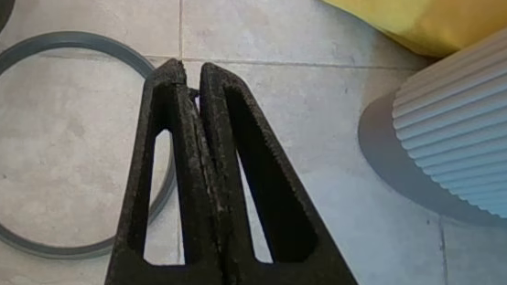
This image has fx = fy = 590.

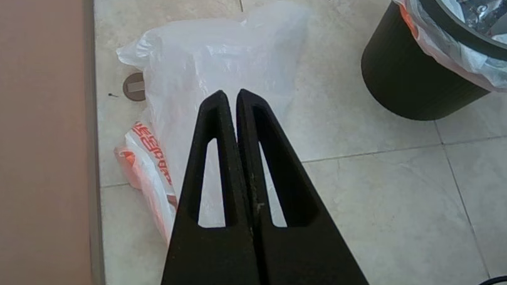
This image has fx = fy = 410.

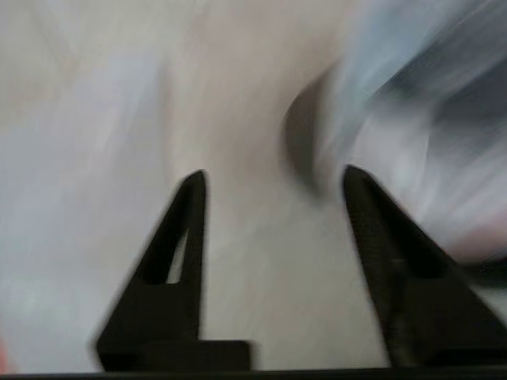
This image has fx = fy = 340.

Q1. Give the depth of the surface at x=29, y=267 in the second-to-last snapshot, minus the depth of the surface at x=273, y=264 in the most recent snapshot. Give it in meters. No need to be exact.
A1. -0.14m

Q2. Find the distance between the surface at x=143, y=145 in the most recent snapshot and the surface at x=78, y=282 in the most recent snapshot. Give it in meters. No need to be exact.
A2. 0.18m

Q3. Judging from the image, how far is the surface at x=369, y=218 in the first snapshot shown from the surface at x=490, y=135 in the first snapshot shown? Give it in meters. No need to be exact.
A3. 0.23m

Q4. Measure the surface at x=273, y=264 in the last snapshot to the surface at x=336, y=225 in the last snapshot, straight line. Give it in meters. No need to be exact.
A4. 0.12m

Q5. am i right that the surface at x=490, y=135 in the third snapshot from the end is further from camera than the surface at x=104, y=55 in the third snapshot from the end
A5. No

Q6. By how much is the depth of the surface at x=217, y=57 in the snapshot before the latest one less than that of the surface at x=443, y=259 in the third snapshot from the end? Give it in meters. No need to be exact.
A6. 0.13m

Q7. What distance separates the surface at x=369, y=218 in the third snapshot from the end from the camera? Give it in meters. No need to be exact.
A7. 0.71m

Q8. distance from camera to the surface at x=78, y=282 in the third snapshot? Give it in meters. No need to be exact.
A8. 0.38m

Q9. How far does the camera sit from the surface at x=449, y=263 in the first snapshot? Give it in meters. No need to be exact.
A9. 0.73m

